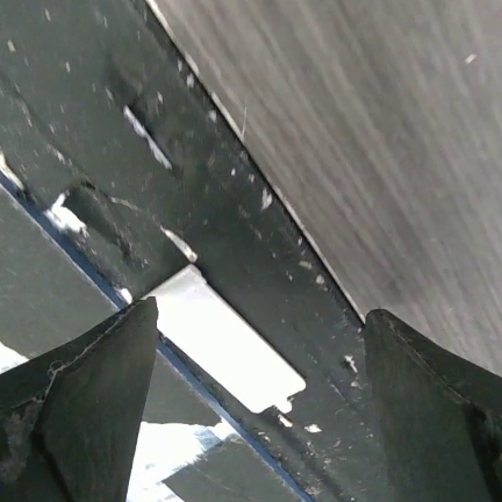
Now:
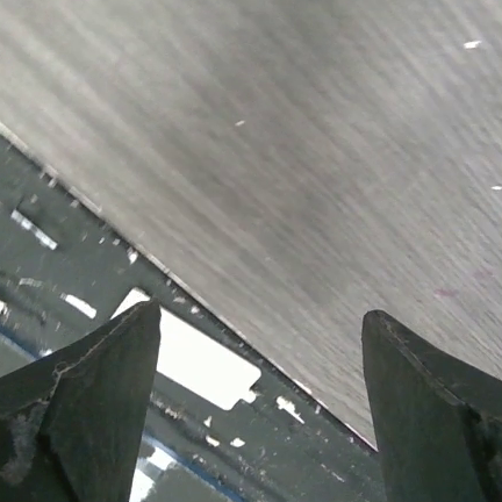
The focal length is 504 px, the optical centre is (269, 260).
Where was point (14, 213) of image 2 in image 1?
[126, 110]
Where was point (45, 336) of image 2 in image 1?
[127, 271]
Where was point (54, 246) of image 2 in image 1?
[167, 166]
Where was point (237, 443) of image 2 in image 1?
[313, 429]
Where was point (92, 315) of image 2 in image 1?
[192, 259]
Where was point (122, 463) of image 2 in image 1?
on the gripper
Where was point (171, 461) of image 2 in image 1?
[233, 434]
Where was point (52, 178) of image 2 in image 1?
[193, 74]
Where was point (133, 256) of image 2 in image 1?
[267, 199]
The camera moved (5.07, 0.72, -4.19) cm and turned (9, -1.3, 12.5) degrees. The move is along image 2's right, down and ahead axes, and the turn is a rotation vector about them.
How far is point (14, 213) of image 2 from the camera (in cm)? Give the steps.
Same point in image 1: (126, 110)
Lens distortion: small
With the camera's turn undone = (126, 110) rotated by (-9, 1.3, -12.5) degrees = (122, 225)
Disparity in x = 122 − 14 = 108 px
Pixels from centre = 122 − 269 = -147 px
Depth = (focal length × move right − pixels from centre × move ahead) / disparity = (504 × 5.07 − (-147) × (-4.19)) / 108 = (2555.28 − 615.93) / 108 = 1939.35 / 108 = 18.0 cm
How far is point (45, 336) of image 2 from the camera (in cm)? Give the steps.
Same point in image 1: (127, 271)
Lens distortion: small
With the camera's turn undone = (127, 271) rotated by (-9, 1.3, -12.5) degrees = (151, 380)
Disparity in x = 151 − 45 = 106 px
Pixels from centre = 151 − 269 = -118 px
Depth = (focal length × move right − pixels from centre × move ahead) / disparity = (504 × 5.07 − (-118) × (-4.19)) / 106 = (2555.28 − 494.42) / 106 = 2060.86 / 106 = 19.4 cm
